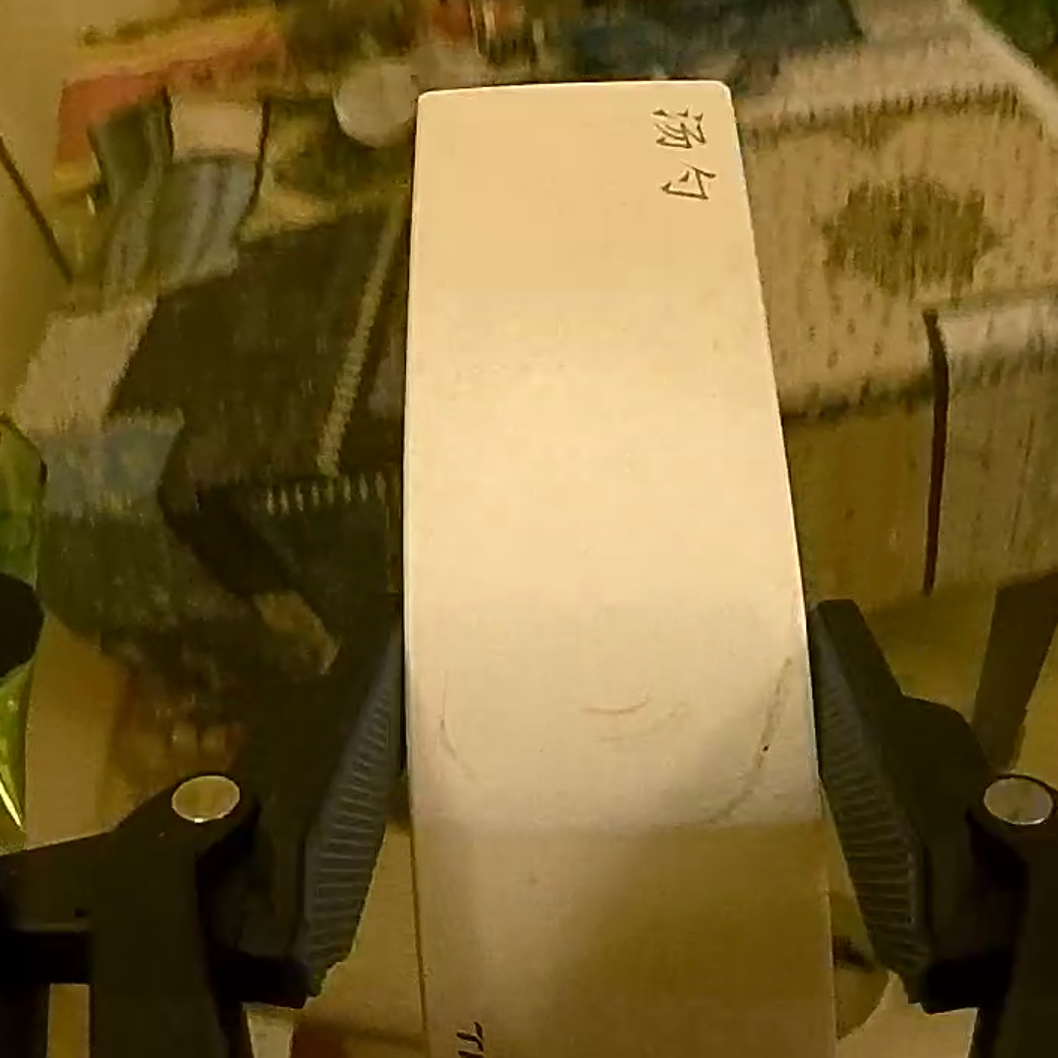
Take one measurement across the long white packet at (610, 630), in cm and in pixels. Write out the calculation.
Physical size ≈ 5.0 cm
Edges: (403, 643), (805, 618)
Apparent size = sqrt((805 - 403)^2 + (643 - 618)^2) = 403 px
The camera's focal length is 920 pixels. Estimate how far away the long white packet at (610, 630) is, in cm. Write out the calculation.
Depth = focal length * physical size / apparent size = 920 * 5.0 / 403 = 11.4 cm
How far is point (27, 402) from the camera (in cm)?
59.0
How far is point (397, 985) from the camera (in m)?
0.88
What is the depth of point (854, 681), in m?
0.10
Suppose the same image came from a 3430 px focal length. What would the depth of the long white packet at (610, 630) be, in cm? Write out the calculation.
Depth = focal length * physical size / apparent size = 3430 * 5.0 / 403 = 42.6 cm
